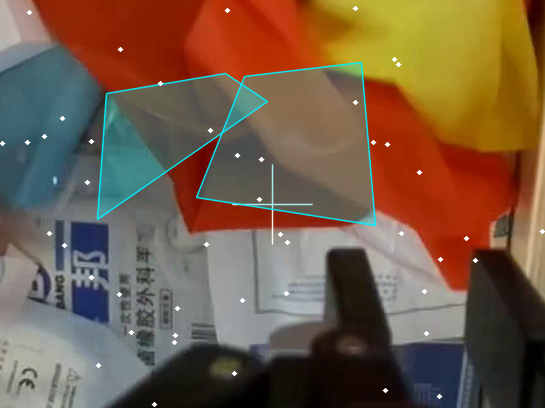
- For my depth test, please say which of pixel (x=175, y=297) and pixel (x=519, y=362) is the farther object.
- Pixel (x=175, y=297) is further away.
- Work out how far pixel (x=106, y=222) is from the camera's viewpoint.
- 14.6 inches, roughly.
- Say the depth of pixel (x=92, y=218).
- Estimated at 14.6 inches.
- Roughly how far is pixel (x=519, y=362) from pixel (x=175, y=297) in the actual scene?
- Roughly 10.0 inches in a straight line.
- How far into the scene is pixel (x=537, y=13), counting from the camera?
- It's roughly 12.5 inches from the lens.
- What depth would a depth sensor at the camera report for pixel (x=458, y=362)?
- Maybe 15.5 inches.
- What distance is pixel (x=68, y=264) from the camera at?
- Close to 14.8 inches.
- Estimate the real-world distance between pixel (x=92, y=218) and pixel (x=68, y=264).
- Straight line: 0.9 inches.
